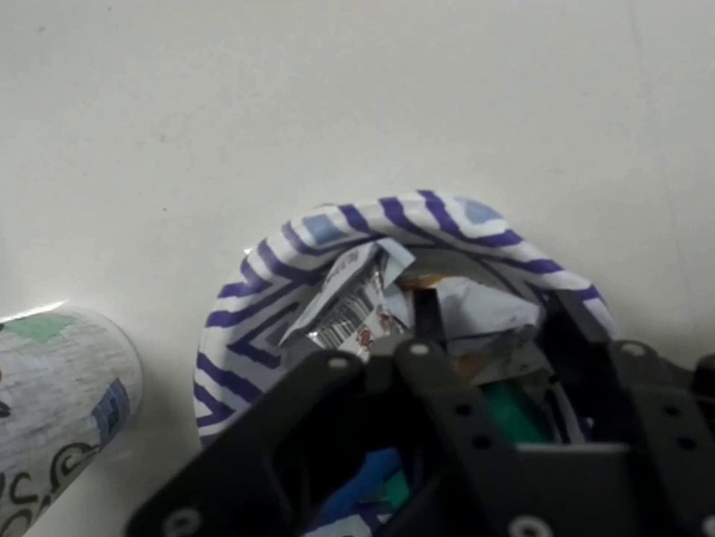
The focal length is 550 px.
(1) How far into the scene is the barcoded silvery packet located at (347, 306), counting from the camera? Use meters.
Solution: 0.178
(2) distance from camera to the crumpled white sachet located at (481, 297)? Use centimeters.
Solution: 17.1
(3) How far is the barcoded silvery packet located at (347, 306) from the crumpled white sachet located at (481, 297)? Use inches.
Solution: 1.7
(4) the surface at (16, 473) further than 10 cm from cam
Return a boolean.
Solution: true
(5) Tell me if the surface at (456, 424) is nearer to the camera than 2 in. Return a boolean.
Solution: false
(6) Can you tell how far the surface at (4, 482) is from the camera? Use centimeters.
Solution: 16.4
